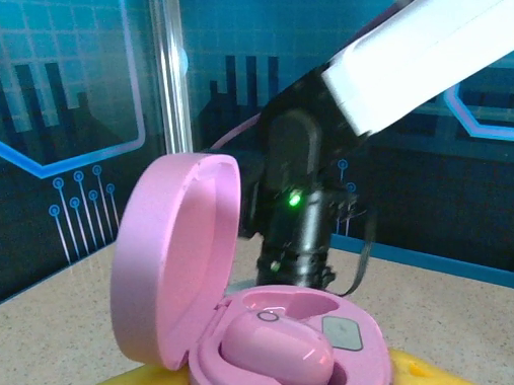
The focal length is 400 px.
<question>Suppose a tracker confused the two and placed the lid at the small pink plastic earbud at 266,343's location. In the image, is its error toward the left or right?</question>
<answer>right</answer>
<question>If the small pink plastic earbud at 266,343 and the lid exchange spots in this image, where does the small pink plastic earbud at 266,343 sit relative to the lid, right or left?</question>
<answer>left</answer>
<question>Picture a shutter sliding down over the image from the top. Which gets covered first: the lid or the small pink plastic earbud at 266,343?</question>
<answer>the lid</answer>
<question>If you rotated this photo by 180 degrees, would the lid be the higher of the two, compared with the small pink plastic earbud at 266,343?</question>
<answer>no</answer>
